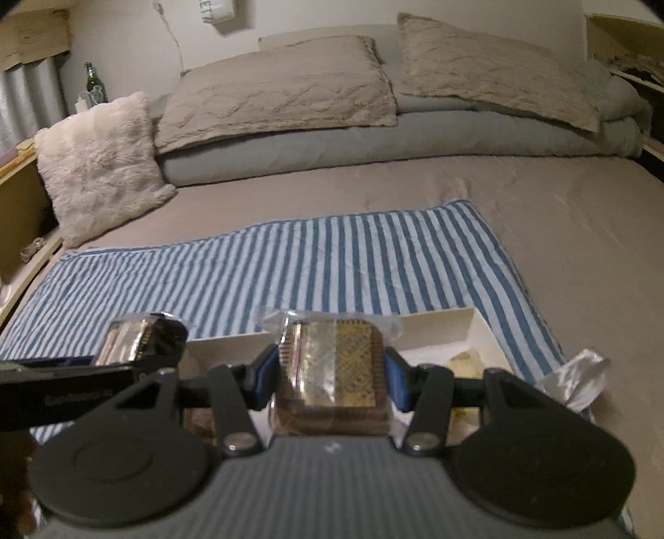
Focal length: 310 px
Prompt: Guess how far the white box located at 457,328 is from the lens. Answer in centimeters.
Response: 31.1 centimeters.

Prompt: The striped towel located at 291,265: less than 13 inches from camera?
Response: No.

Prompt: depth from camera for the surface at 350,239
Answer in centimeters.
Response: 49.8 centimeters.

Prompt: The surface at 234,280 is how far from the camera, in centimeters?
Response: 45.5 centimeters.

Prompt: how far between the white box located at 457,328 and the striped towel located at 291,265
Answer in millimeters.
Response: 262 millimeters.

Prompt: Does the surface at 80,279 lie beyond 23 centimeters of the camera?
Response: Yes.

